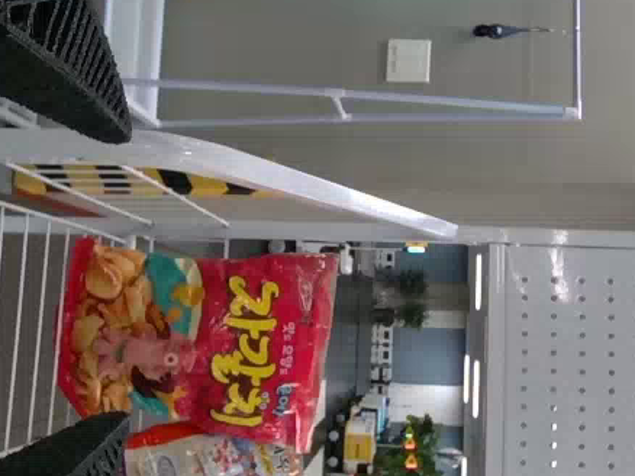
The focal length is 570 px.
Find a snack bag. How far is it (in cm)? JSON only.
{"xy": [206, 343], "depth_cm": 43.8}
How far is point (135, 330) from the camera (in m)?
0.45
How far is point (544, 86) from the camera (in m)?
1.53
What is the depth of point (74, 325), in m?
0.45
